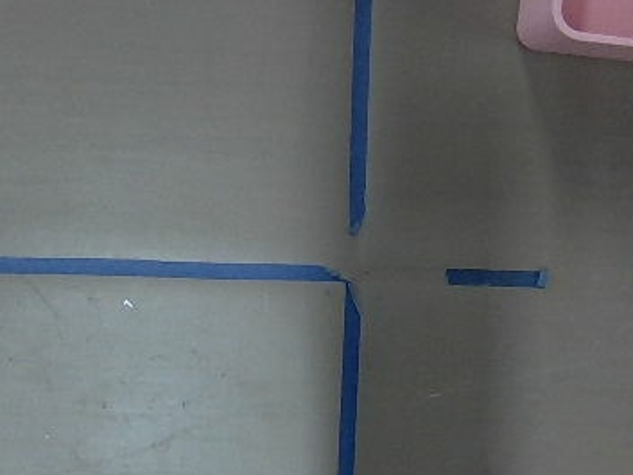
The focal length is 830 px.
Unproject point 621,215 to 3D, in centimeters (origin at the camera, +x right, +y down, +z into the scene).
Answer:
(18.5, -1.3, 50.8)

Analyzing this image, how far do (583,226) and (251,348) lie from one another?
8.48 inches

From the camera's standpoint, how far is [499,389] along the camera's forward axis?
51.6 centimetres

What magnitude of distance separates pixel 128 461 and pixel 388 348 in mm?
176

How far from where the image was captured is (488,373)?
0.515m

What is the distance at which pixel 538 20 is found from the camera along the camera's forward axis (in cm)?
45.1

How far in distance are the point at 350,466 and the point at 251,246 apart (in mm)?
151

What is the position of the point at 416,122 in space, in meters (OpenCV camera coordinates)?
(0.060, -0.069, 0.500)

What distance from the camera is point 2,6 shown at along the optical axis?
0.488 meters

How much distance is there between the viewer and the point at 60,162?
49.8cm

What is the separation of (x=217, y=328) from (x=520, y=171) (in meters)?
0.208

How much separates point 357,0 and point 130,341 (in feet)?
0.811

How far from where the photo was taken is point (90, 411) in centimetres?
51.2

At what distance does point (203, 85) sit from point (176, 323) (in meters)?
0.145

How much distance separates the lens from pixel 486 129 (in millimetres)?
501

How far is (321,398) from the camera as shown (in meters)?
0.514

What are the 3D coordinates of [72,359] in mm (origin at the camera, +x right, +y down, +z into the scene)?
(-149, 75, 509)

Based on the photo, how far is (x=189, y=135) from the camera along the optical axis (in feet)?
1.632
